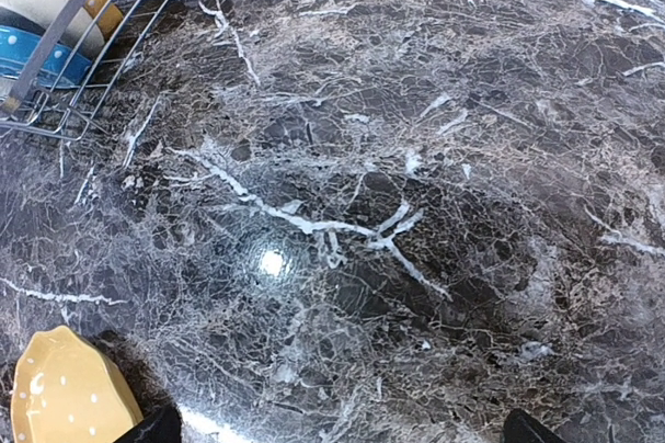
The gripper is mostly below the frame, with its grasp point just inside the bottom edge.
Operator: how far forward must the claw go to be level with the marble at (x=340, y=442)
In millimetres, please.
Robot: I'd say 55 millimetres.
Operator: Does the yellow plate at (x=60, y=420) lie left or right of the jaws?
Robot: From what I can see, left.
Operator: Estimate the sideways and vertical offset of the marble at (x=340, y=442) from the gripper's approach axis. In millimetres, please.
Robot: Shift 1 millimetre to the left and 84 millimetres down.
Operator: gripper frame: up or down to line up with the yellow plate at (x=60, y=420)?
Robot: The gripper should go down.
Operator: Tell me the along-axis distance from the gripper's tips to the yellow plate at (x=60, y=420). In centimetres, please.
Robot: Something like 8.0 centimetres.
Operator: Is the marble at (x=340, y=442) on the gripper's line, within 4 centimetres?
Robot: No
